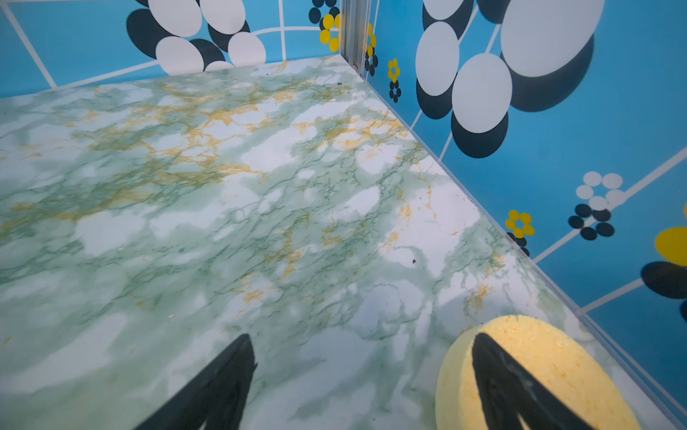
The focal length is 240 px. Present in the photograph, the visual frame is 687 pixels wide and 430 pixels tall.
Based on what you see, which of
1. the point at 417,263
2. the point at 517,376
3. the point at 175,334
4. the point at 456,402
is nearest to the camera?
the point at 517,376

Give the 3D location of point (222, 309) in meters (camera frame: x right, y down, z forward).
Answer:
(-0.099, 0.066, 0.169)

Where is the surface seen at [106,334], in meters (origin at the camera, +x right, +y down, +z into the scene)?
(-0.164, 0.075, 0.153)

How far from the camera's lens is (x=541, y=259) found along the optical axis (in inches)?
10.45

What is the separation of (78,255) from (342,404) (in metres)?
0.21

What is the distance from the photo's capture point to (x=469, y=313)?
186 millimetres

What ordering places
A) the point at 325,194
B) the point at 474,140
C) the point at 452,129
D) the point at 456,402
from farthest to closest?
the point at 452,129, the point at 474,140, the point at 325,194, the point at 456,402

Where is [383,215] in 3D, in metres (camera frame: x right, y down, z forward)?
(0.020, 0.007, 0.230)

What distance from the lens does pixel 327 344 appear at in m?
0.16

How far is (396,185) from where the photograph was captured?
0.834 feet

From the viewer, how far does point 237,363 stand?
0.260ft

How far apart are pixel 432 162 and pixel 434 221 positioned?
0.262 ft

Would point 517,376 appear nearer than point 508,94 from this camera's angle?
Yes

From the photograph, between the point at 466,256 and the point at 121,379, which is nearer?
the point at 121,379

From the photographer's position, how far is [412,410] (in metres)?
0.15

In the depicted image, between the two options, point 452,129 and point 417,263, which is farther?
point 452,129

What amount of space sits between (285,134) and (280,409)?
239mm

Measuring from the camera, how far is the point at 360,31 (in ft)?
1.35

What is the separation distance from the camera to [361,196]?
0.24m

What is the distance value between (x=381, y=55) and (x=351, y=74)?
0.07 meters

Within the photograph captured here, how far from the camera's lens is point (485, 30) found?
248 mm

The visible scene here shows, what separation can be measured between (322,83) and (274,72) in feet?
0.24

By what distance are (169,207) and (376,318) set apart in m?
0.20
